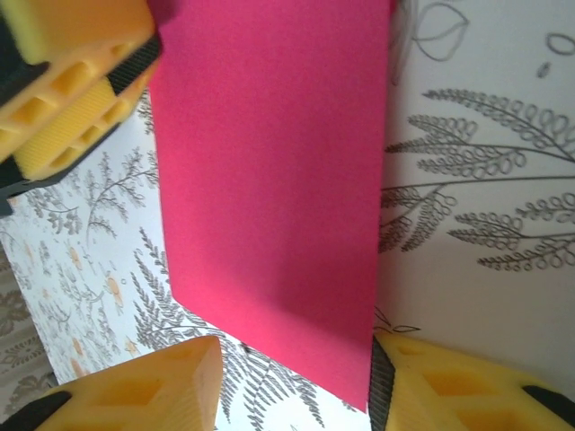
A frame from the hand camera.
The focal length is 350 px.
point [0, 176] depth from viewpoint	4.3 inches.
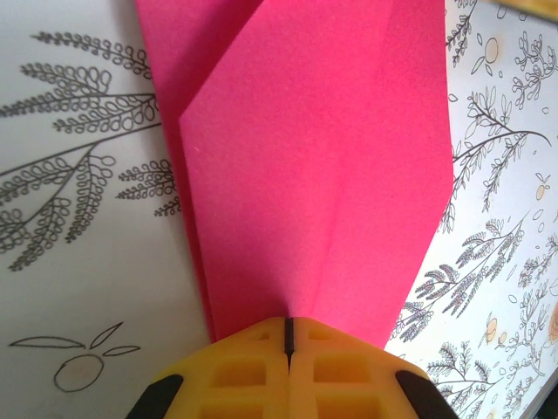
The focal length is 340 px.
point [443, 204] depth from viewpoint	4.8 inches.
